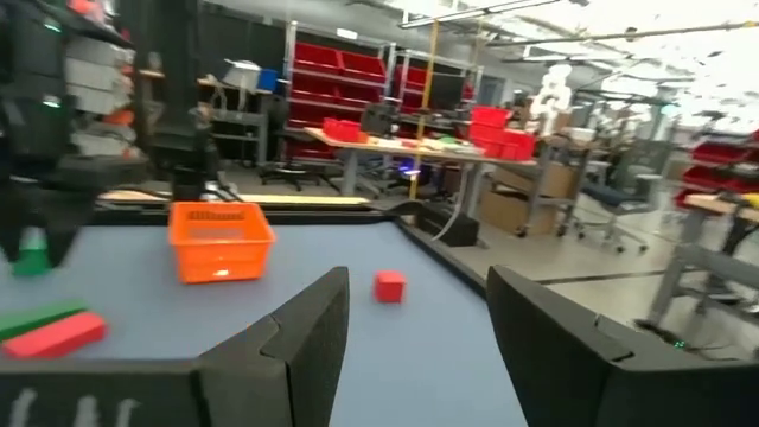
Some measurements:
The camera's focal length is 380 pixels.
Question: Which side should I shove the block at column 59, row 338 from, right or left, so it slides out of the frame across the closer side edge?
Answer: Right.

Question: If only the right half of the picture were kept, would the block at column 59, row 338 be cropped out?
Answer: Yes.

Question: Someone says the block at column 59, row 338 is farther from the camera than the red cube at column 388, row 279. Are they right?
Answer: No.

